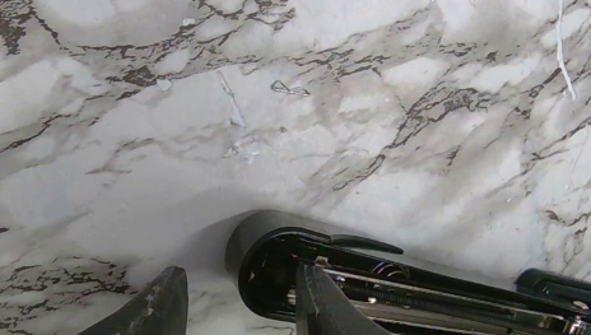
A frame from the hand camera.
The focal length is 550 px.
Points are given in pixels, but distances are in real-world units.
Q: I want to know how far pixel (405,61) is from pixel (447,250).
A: About 7.5 cm
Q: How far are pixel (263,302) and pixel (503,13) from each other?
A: About 12.7 cm
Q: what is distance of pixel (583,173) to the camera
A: About 23.3 cm
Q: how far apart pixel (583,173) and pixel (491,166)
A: About 5.2 cm
